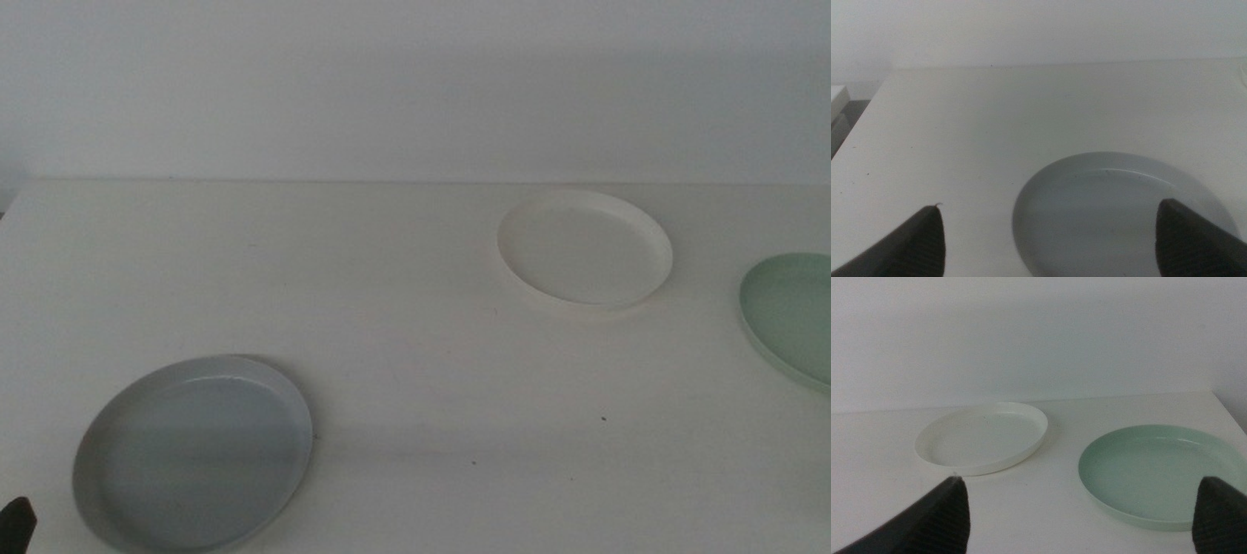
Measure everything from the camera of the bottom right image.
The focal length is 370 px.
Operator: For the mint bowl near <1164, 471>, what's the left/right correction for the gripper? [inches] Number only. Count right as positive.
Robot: +4.5
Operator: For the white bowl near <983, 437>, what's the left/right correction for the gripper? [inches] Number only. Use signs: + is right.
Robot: -4.7
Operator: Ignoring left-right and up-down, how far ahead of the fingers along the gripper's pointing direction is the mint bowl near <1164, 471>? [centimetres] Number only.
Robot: 28.1
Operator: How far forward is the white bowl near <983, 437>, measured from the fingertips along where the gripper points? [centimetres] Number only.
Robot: 39.6
